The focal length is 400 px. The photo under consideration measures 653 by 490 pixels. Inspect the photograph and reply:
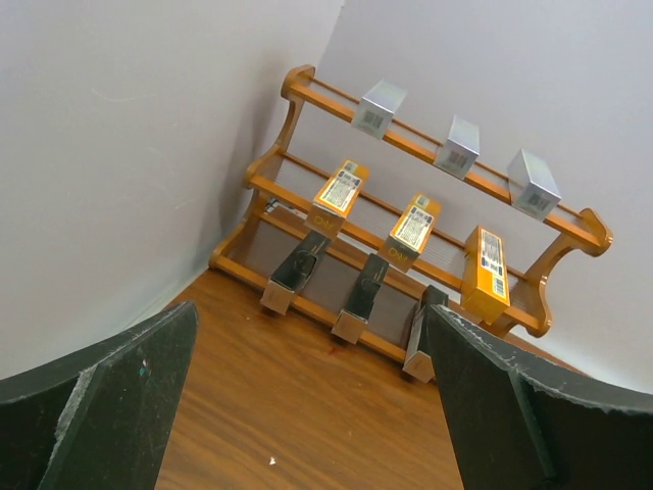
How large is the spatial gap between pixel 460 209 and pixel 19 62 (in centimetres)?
70.1

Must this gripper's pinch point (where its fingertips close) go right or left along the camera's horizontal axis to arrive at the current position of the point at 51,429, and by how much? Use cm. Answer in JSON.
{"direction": "left", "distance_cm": 4.4}

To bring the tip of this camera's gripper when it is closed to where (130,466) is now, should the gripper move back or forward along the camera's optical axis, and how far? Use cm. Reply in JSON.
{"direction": "back", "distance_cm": 4.8}

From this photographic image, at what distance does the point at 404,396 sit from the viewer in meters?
0.58

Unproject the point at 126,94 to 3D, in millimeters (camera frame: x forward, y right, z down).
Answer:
(315, -166, -123)

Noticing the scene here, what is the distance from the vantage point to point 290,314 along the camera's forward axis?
0.62m

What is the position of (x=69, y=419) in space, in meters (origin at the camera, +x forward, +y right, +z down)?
(0.077, -0.052, 0.033)

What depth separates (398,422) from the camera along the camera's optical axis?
1.782 feet

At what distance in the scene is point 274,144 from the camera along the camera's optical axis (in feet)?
2.11

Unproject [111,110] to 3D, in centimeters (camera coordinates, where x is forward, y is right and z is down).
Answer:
(31.0, -17.4, -10.8)

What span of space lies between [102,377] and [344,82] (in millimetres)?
733

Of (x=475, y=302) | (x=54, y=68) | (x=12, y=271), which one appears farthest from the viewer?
(x=475, y=302)

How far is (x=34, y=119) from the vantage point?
0.825 feet

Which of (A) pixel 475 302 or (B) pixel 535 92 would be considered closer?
(A) pixel 475 302

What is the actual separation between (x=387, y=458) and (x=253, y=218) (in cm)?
42.4

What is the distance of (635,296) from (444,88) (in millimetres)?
537

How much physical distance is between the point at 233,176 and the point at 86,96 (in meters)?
0.33

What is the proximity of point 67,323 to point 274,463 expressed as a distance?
26.4 centimetres

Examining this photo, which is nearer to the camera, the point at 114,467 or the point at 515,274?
the point at 114,467

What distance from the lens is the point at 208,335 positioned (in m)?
0.53

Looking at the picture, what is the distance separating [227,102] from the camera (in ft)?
1.58

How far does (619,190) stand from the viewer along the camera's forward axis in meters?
0.68

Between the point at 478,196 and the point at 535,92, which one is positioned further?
the point at 478,196

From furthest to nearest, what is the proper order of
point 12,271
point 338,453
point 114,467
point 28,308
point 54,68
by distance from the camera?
point 338,453
point 28,308
point 12,271
point 54,68
point 114,467

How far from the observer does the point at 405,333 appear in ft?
2.24

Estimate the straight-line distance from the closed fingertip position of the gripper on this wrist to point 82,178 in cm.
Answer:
27.0

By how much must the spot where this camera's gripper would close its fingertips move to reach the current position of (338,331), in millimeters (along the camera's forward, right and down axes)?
(436, 16, 97)
